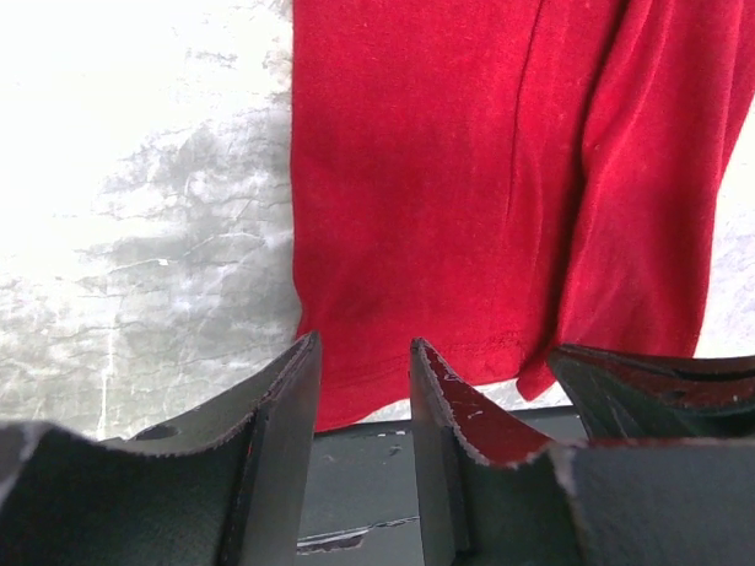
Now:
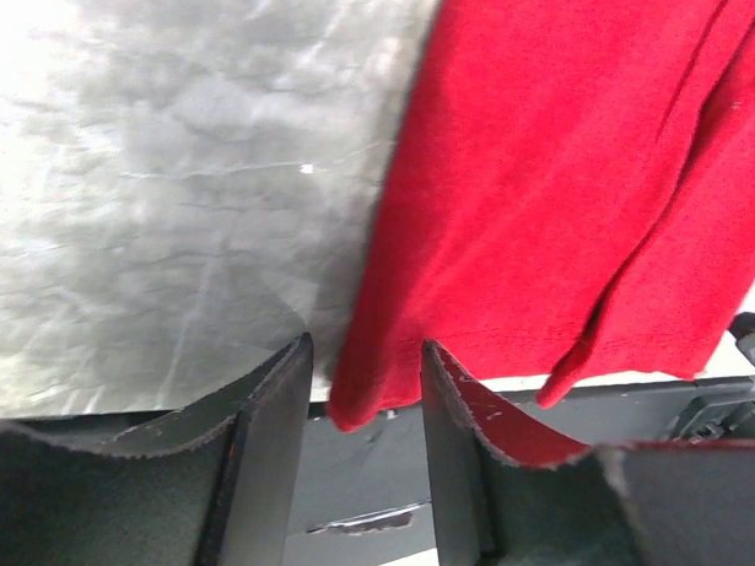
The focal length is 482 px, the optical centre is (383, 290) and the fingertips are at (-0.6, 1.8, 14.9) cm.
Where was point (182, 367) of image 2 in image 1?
[110, 409]
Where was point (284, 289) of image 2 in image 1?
[174, 346]
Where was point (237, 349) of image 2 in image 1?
[150, 393]
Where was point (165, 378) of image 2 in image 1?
[99, 419]
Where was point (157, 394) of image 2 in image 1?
[97, 432]
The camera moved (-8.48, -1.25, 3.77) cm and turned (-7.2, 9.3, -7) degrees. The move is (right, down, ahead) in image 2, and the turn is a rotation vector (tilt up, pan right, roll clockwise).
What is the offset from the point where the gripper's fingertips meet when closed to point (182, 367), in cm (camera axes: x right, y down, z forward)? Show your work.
Match in image 1: (110, 409)
Lens distortion: small
With the camera's turn undone = (110, 409) rotated by (7.2, -9.3, 7) degrees = (-8, 314)
Parallax in x = -8 - 182 = -190 px
Pixels from centre = -8 - 383 = -391 px
Depth = (focal length · move right - pixels from centre · move ahead) / parallax = (482 · (-8.48) - (-391) · 3.77) / (-190) = (-4087.36 - (-1474.07)) / (-190) = -2613.29 / (-190) = 13.8 cm
Right of the camera = (x - centre x) · depth / focal length = (182 - 383) · 13.8 / 482 = -5.8 cm
Down from the camera = (y - centre y) · depth / focal length = (367 - 290) · 13.8 / 482 = 2.2 cm
Offset = (right, down, depth) - fingertips = (-5.8, 2.2, 13.8) - (-0.6, 1.8, 14.9) = (-5.2, 0.4, -1.1) cm
If I closed now, would that point be between the fingertips? no
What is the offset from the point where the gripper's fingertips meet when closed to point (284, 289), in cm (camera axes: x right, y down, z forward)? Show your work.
Match in image 1: (174, 346)
Lens distortion: small
With the camera's turn undone = (174, 346) rotated by (7.2, -9.3, 7) degrees = (72, 254)
Parallax in x = 72 - 284 = -212 px
Pixels from centre = 72 - 383 = -311 px
Depth = (focal length · move right - pixels from centre · move ahead) / parallax = (482 · (-8.48) - (-311) · 3.77) / (-212) = (-4087.36 - (-1172.47)) / (-212) = -2914.89 / (-212) = 13.7 cm
Right of the camera = (x - centre x) · depth / focal length = (284 - 383) · 13.7 / 482 = -2.8 cm
Down from the camera = (y - centre y) · depth / focal length = (289 - 290) · 13.7 / 482 = 0.0 cm
Offset = (right, down, depth) - fingertips = (-2.8, 0.0, 13.7) - (-0.6, 1.8, 14.9) = (-2.2, -1.8, -1.2) cm
If I closed now, would that point be between the fingertips? no
